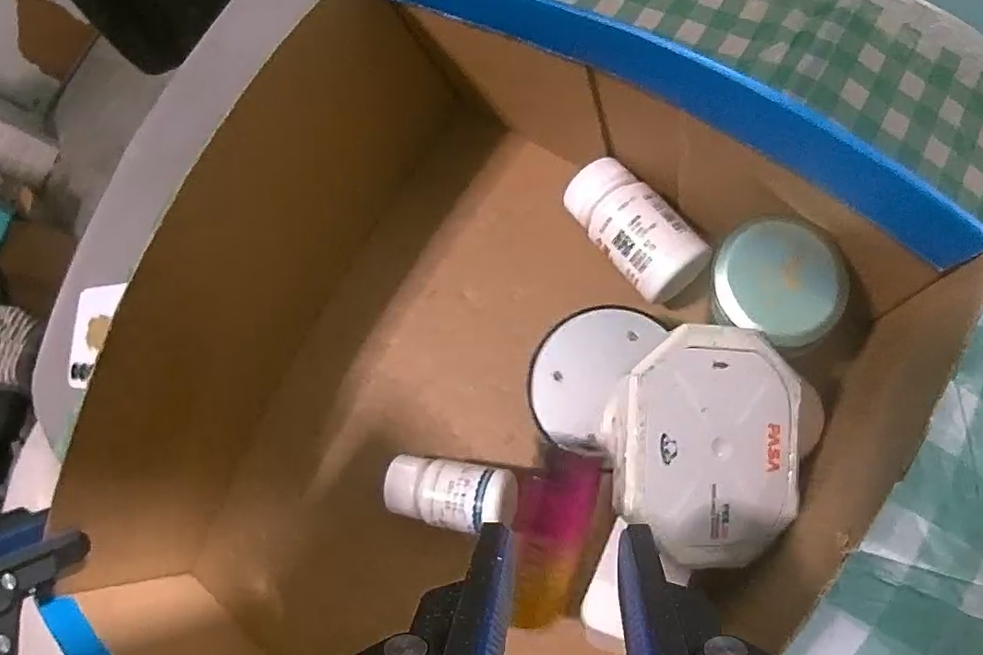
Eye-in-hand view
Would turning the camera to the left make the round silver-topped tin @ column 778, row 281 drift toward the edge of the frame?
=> Yes
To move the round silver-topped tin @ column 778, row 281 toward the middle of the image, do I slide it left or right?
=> Left
